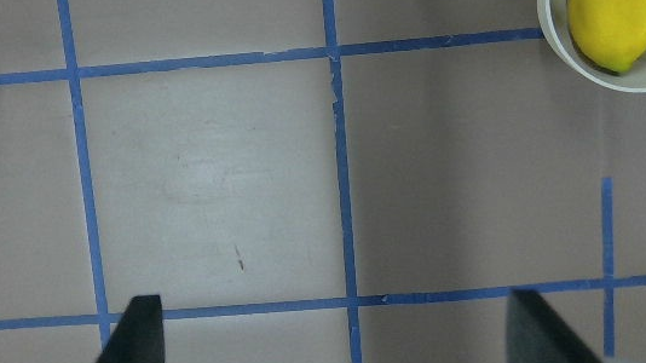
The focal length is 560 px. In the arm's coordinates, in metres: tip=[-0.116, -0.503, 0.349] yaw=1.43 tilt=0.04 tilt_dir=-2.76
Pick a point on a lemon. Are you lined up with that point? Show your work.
Lemon: at (613, 13)
Spot straight below the gripper: (312, 135)
Offset right in the picture ≈ 0.237 m
Offset up in the picture ≈ 0.100 m
Picture right, in the arm's axes = (cos(yaw), sin(yaw)) = (cos(1.43), sin(1.43)) = (0.140, 0.990)
Picture up, in the arm's axes = (-sin(yaw), cos(yaw)) = (-0.990, 0.140)
Move = offset right * picture right + offset up * picture up = 0.237 * (0.140, 0.990) + 0.100 * (-0.990, 0.140) = (-0.066, 0.249) m
New position = tip + move = (-0.116, -0.503) + (-0.066, 0.249) = (-0.182, -0.254) m
Length of the move = sqrt((-0.066)^2 + 0.249^2) = 0.258 m
Lined up (within 0.02 m)? 0.258 >= 0.02, so no
